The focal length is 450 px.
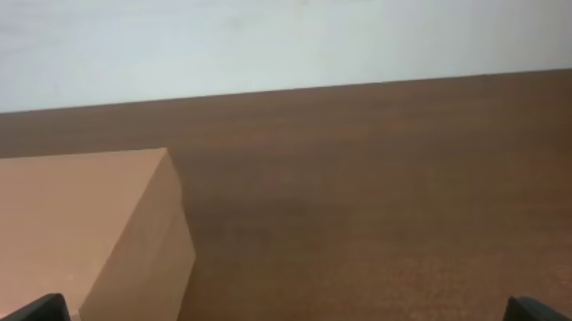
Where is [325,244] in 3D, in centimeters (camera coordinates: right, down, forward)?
(3.1, 6.5, 34.5)

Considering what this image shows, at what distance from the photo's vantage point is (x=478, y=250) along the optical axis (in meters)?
0.325

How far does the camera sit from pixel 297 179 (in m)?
0.423

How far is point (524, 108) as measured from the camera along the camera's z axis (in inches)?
19.60

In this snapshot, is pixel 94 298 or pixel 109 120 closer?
pixel 94 298

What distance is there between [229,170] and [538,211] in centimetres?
27.6

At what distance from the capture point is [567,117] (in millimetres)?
472

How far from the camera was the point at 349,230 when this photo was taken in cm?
35.6

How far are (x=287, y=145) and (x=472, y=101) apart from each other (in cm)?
23.1

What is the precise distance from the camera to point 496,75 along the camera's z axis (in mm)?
581

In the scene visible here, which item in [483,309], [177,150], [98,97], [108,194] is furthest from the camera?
[98,97]

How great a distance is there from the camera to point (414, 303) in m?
0.292

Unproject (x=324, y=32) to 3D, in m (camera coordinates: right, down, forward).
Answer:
(0.050, -0.165, 0.574)

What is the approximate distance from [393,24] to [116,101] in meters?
0.394

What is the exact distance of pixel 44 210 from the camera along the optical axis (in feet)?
0.815

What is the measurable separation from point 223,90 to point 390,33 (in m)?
0.236

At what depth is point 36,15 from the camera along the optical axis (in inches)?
22.52

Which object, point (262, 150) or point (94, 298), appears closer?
point (94, 298)

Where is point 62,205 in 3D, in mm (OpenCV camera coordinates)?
(-125, 25, 251)

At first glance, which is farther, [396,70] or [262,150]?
[396,70]

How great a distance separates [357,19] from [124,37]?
0.304 m

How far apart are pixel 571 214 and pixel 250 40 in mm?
410

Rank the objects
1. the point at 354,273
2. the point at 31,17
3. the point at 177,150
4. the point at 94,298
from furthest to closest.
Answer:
the point at 31,17, the point at 177,150, the point at 354,273, the point at 94,298
